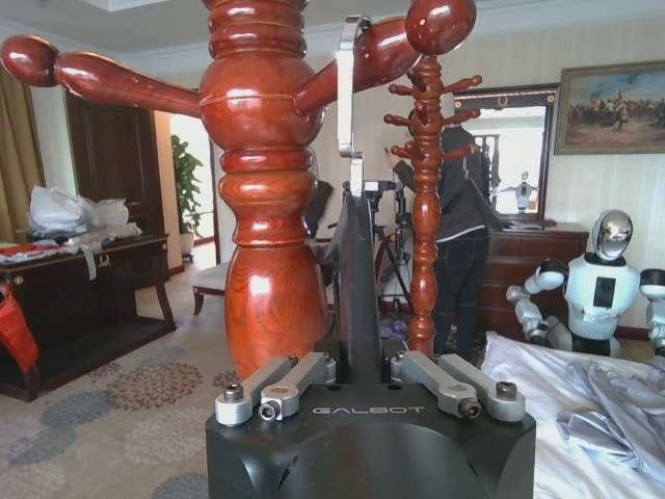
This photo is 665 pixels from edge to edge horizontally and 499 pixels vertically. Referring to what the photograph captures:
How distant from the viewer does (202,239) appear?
605.8cm

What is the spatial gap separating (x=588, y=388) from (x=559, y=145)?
2.331 meters

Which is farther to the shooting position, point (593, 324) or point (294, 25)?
point (593, 324)

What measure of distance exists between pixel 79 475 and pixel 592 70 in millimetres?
3888

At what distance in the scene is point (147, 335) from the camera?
311.5cm

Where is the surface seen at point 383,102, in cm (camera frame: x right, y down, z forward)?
(41.3, -129.2, 345.8)

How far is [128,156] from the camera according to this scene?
4188 mm

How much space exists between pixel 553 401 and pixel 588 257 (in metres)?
0.961

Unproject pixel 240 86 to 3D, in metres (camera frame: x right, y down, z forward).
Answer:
(-0.061, -0.108, 0.262)

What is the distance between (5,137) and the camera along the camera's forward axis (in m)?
3.552

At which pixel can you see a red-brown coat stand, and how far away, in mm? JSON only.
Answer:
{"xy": [265, 208], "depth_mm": 294}

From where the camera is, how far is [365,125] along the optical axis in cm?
355.2

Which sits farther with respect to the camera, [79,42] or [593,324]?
[79,42]

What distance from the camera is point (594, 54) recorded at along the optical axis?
287.3 centimetres

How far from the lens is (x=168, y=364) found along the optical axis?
9.129 feet

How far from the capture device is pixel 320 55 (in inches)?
140.98

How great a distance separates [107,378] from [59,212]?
1.084 m

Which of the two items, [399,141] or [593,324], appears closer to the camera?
[593,324]
